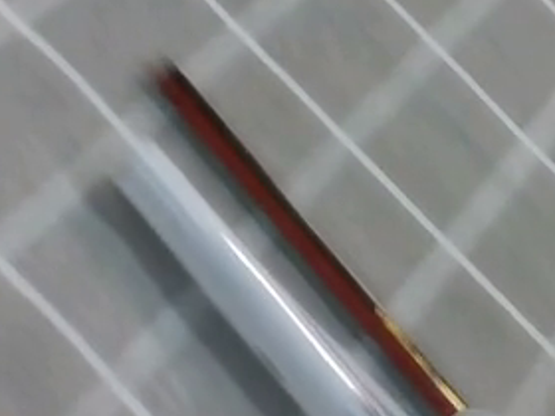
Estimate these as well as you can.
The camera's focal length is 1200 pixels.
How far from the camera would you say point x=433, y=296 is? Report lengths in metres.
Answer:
around 0.315 m
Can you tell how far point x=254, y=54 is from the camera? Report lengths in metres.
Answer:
around 0.323 m
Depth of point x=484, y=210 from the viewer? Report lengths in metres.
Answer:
around 0.333 m
